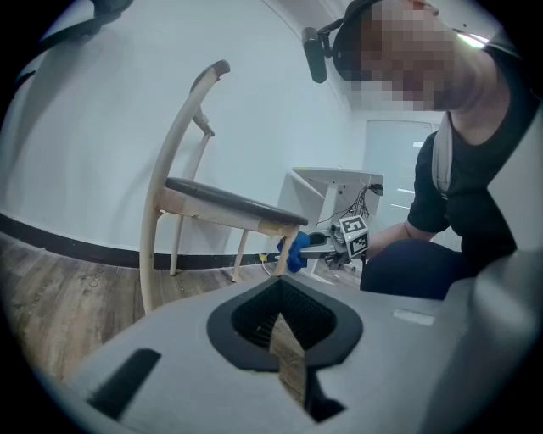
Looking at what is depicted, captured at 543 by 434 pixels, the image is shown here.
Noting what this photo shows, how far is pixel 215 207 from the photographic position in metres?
0.215

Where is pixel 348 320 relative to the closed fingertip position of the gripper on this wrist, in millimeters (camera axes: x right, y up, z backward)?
(28, 2, 63)

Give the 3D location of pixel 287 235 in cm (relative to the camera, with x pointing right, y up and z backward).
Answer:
(3.1, -4.6, -30.8)

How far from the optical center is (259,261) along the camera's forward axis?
0.921 metres

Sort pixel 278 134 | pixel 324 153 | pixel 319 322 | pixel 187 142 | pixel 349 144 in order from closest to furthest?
pixel 319 322, pixel 187 142, pixel 278 134, pixel 324 153, pixel 349 144

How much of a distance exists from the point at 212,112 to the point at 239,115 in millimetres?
153

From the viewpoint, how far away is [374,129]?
151.5 centimetres

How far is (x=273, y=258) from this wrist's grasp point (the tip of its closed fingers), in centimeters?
96.4

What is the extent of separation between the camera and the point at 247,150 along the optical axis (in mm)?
667

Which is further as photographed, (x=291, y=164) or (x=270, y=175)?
(x=291, y=164)

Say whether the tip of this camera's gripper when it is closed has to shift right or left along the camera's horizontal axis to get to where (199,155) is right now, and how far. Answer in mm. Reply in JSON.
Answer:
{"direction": "left", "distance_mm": 323}

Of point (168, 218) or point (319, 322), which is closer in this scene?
point (319, 322)

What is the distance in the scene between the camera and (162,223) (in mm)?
457

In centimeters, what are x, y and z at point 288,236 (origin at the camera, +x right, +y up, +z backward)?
(3.3, -4.8, -31.1)

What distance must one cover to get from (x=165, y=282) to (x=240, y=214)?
0.516 m

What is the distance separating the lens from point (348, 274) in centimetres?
121.2

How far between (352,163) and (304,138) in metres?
1.144

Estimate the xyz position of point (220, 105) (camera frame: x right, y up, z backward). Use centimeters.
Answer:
(-27.2, 55.6, -49.0)

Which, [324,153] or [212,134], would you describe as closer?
[212,134]

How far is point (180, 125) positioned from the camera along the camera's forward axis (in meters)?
0.159

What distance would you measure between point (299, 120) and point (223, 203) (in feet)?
3.450

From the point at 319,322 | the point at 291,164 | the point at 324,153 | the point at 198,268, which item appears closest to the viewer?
the point at 319,322

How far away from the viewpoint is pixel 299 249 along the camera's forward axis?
12.35 inches

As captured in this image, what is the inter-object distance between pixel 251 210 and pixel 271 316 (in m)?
0.184

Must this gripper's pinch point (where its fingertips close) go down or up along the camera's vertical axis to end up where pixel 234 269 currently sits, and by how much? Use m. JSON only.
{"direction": "down", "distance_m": 0.224}

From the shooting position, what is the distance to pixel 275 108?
2.337ft

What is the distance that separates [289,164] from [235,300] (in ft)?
3.205
